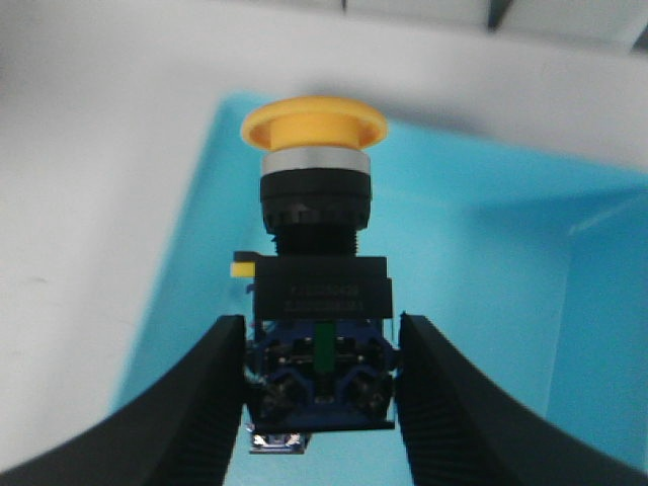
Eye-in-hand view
In camera coordinates, the spot at pixel (263, 278) has a depth of 109 mm.
The straight-line distance between the spot at pixel (608, 431) and the spot at pixel (72, 365) is 341 mm.
The distance from the spot at pixel (263, 278) to the spot at pixel (600, 215) is 278 mm.
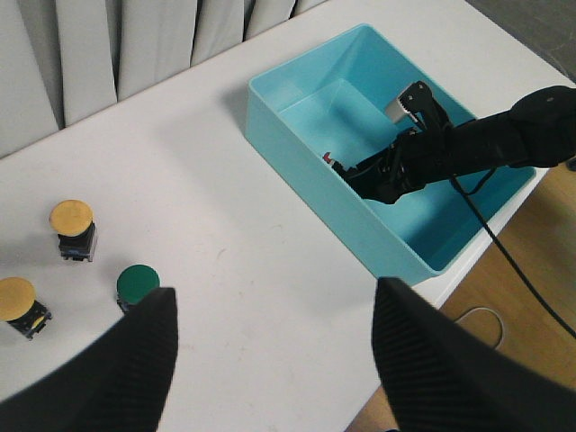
In camera coordinates, the spot at pixel (526, 409) has a depth of 64 mm.
The straight-line distance between the spot at pixel (526, 409) and the spot at pixel (7, 157) is 598 mm.
The distance from the spot at pixel (193, 377) to the spot at pixel (293, 246) is 193 mm.
